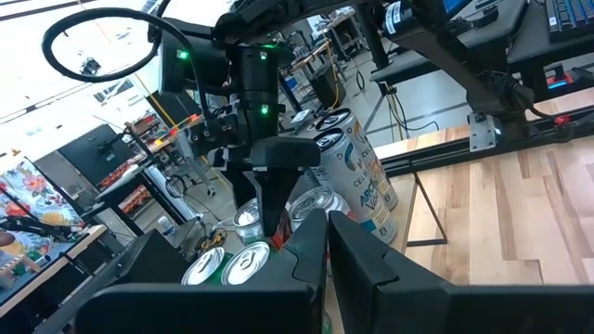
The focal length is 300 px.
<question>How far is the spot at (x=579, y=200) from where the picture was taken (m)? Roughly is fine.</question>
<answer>0.45 meters</answer>
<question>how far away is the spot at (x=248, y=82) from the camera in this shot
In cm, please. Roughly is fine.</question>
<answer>33 centimeters</answer>
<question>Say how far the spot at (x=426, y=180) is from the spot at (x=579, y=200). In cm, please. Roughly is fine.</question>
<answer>27 centimeters</answer>
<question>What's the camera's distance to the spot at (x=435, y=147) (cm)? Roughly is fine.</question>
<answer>74 centimeters</answer>
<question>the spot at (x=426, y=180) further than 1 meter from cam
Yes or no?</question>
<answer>no</answer>
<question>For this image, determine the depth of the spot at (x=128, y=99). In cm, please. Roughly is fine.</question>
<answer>437 centimeters</answer>
